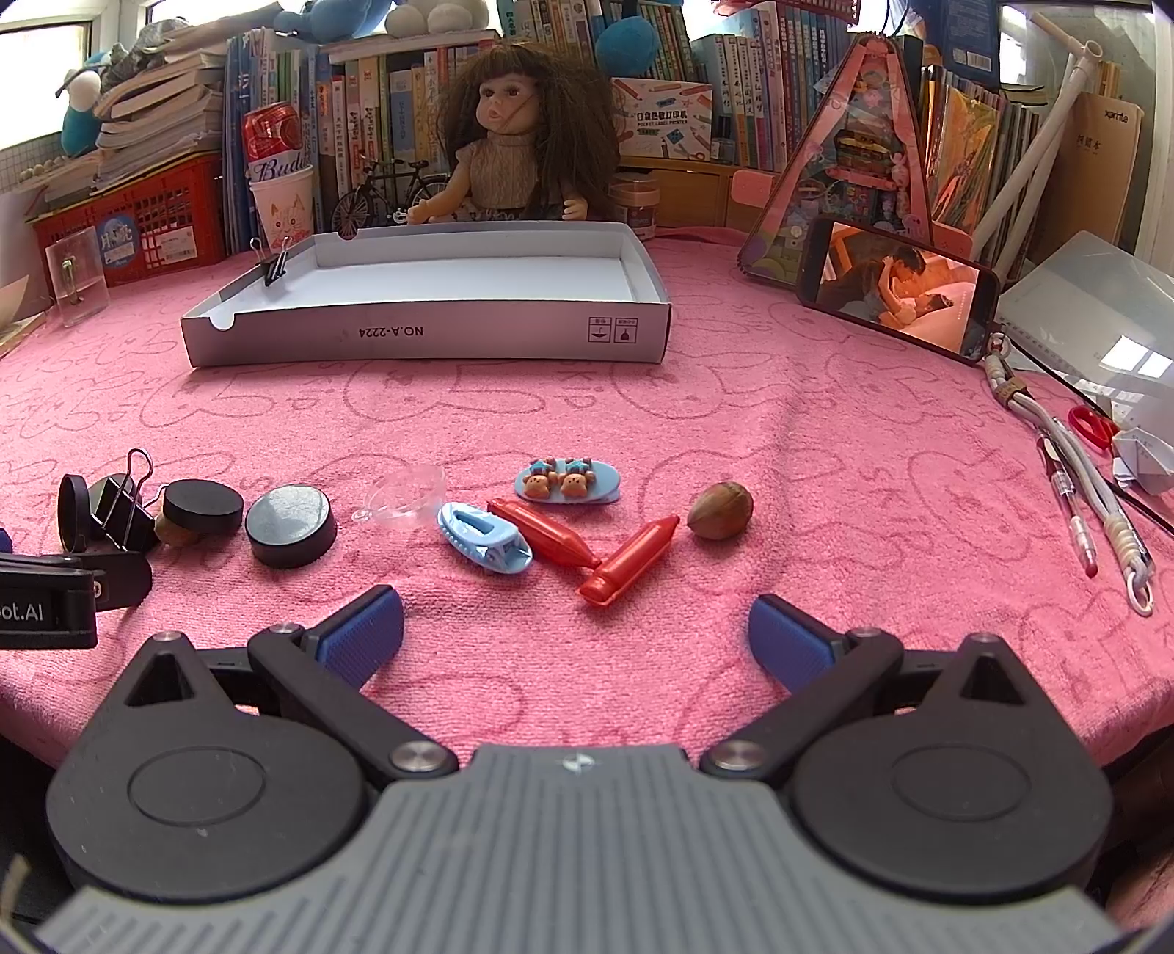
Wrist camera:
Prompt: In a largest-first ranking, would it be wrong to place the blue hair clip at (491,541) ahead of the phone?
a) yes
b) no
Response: a)

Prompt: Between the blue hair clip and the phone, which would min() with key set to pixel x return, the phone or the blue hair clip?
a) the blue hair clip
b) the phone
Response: a)

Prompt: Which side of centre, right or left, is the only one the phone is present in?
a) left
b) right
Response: b)

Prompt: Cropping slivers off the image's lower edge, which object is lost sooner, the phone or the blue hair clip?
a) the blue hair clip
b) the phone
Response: a)

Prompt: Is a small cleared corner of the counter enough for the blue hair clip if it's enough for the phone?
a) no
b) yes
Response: b)

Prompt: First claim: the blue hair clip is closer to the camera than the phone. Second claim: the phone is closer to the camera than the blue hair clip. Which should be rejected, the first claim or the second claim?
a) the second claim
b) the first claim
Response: a)

